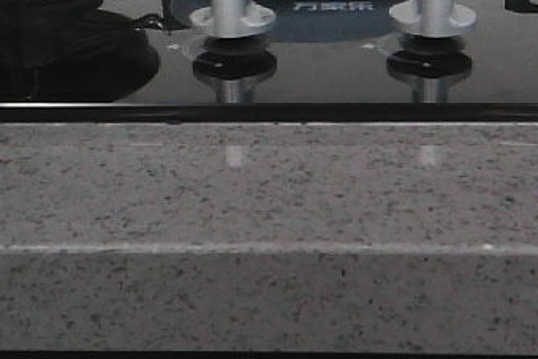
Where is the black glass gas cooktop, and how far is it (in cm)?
(168, 43), 84.3 cm
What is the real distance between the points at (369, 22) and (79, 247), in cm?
25.5
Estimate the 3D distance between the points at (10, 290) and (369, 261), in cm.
11.2
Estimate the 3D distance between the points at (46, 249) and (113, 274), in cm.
2.1
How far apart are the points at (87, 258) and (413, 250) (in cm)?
9.9
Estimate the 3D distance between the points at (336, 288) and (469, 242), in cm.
4.3
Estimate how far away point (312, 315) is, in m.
0.24
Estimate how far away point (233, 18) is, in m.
0.35
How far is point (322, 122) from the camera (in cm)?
31.3
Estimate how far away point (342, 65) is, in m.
0.85
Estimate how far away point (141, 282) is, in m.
0.24
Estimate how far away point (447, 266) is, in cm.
23.5
